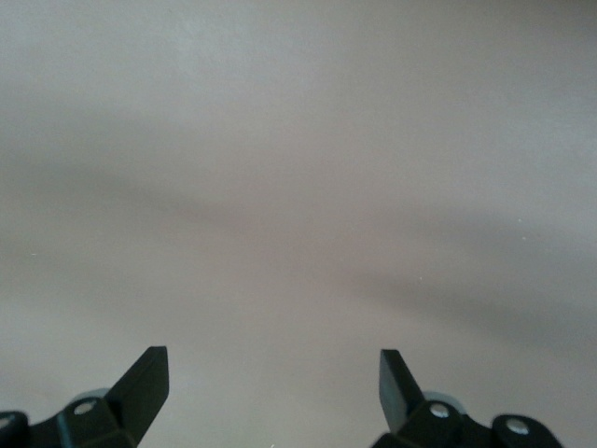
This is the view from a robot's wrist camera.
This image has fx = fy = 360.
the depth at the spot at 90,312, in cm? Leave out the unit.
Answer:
54.8
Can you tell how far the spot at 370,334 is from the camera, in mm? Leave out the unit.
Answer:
483
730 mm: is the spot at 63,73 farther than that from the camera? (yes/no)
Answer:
no
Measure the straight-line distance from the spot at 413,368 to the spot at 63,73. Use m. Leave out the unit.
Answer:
0.595
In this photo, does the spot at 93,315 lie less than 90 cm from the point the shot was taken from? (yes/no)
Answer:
yes
